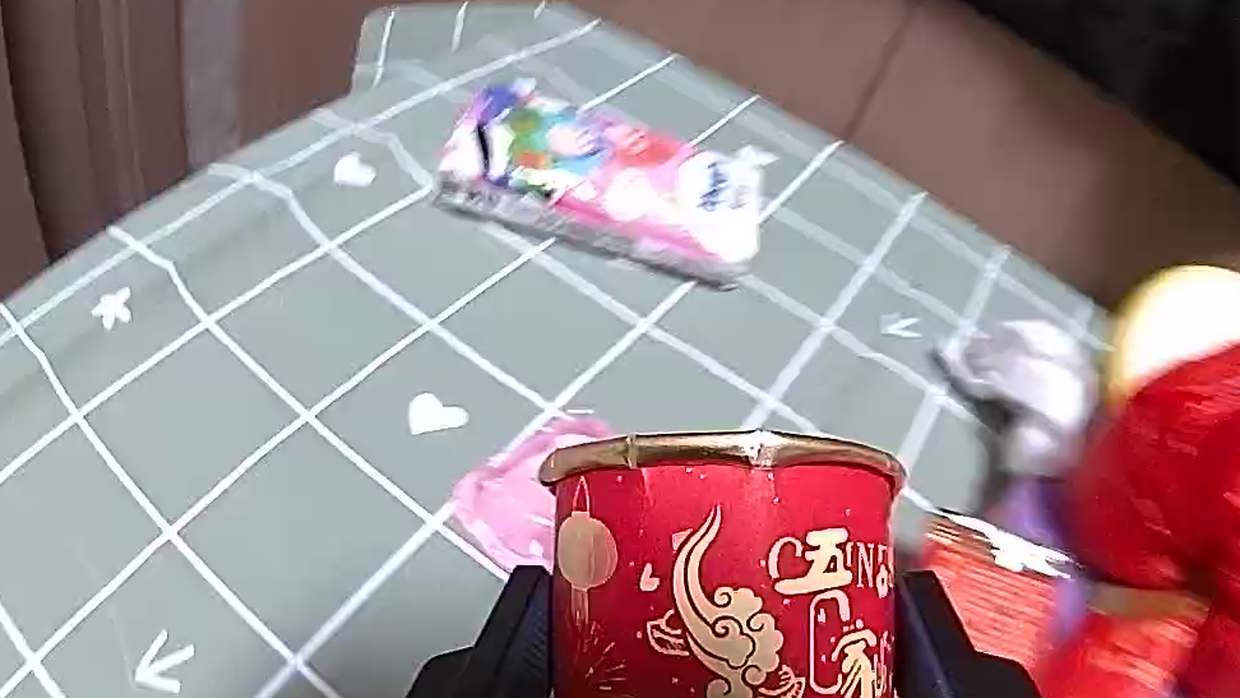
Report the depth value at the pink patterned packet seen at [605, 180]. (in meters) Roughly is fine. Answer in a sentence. From the lens, the pink patterned packet seen at [605, 180] is about 0.25 m away.
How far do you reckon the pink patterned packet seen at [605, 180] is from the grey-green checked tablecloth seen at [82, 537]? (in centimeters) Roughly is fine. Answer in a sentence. A string stretched from the pink patterned packet seen at [605, 180] to the grey-green checked tablecloth seen at [82, 537] would measure 19 cm.
